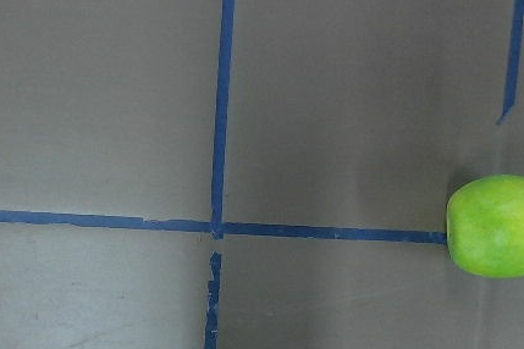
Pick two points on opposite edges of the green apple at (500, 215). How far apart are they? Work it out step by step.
True span ≈ 8.1 cm
Edge pixels: (500, 175), (500, 277)
Span in pixels = 277 − 175 = 102 px
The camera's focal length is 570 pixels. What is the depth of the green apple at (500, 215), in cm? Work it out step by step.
Distance from the camera = focal length × true span ÷ span in pixels = 570 × 8.1 ÷ 102 = 45.3 cm
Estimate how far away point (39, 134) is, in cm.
47.5
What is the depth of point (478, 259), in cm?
44.5
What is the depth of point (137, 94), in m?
0.474
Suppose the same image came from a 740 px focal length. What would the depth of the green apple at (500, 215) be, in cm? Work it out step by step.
Distance from the camera = focal length × true span ÷ span in pixels = 740 × 8.1 ÷ 102 = 58.8 cm
